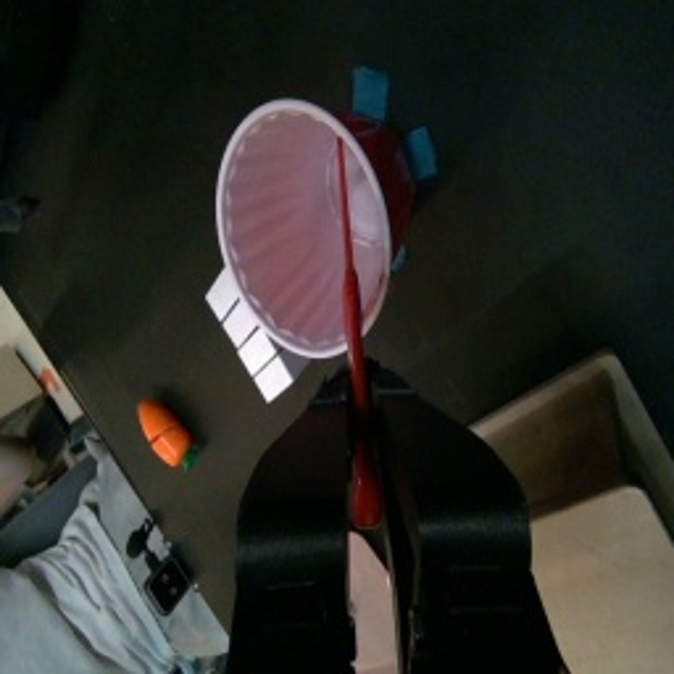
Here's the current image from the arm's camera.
please estimate depth for the spot at [451, 467]
Round it.
Answer: approximately 0.08 meters
distance camera the spot at [240, 185]
Round it.
Answer: approximately 0.23 meters
If you stretched a string from the spot at [140, 233] straight to the spot at [451, 467], how long would it be? Round it.
Answer: approximately 0.41 meters
distance from camera to the spot at [140, 233]? Round it.
Answer: approximately 0.42 meters
How far does the spot at [238, 469] lie from the point of view of this shot? Round it.
Answer: approximately 0.47 meters
